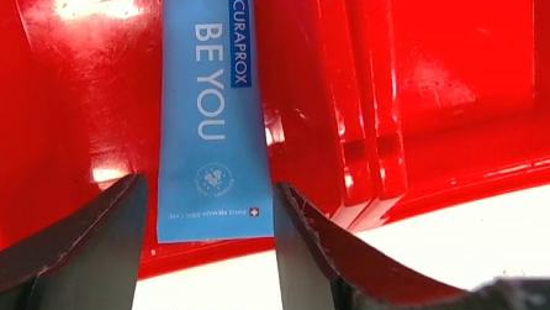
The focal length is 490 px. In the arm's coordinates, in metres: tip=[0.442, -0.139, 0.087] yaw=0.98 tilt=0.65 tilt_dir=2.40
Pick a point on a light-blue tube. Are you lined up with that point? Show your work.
Light-blue tube: pixel (215, 180)
Spot straight below the gripper: (203, 166)
Offset right in the image ≈ 0.004 m
Offset up in the image ≈ -0.006 m
Image right, in the arm's axes = (cos(yaw), sin(yaw)) = (cos(0.98), sin(0.98)) = (0.557, 0.830)
Image up, in the arm's axes = (-sin(yaw), cos(yaw)) = (-0.830, 0.557)
Move = offset right × image right + offset up × image up = 0.004 × (0.557, 0.830) + (-0.006) × (-0.830, 0.557) = (0.007, 0.000) m
Goal = tip + move = (0.442, -0.139) + (0.007, 0.000) = (0.449, -0.139) m
Distance to move = √(0.007² + 0.000²) = 0.007 m
Lined up (within 0.02 m)? 0.007 < 0.02, so yes
